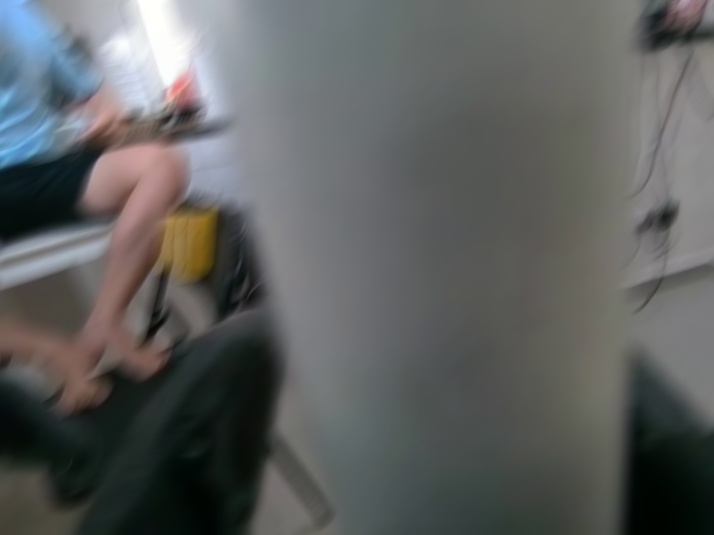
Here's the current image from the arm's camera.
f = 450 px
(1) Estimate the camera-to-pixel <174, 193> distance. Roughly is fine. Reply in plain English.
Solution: 97 cm from the camera.
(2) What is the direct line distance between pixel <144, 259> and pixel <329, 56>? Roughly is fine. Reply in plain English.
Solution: Roughly 99 cm.
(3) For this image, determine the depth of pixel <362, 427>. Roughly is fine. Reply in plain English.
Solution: Roughly 6 cm from the viewpoint.
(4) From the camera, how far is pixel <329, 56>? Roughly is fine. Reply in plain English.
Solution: Depth: 6 cm.
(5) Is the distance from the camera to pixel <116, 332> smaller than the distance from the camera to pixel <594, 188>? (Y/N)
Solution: N
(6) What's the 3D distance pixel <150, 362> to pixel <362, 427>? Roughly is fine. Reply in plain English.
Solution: It's about 98 cm.
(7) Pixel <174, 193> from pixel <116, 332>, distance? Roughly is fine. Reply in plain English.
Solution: About 31 cm apart.
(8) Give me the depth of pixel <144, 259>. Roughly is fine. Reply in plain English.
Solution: Around 94 cm.
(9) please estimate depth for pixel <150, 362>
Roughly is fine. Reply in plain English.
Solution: 93 cm from the camera.
